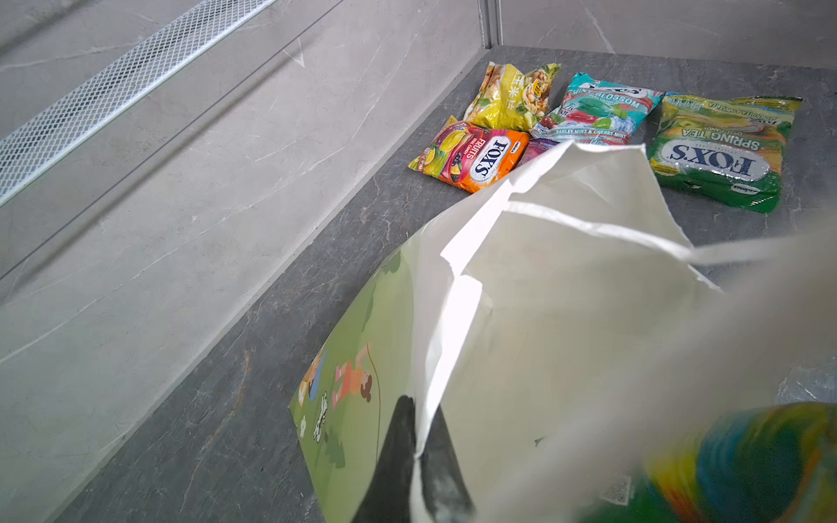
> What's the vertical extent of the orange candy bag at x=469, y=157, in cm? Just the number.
3.5
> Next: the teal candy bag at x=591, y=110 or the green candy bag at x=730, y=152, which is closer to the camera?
green candy bag
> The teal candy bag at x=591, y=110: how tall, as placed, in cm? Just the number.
3.4
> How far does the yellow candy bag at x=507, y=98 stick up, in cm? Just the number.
6.1
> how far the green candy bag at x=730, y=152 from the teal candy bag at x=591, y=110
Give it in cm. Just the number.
16.9
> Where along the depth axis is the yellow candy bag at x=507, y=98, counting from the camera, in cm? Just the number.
49.1
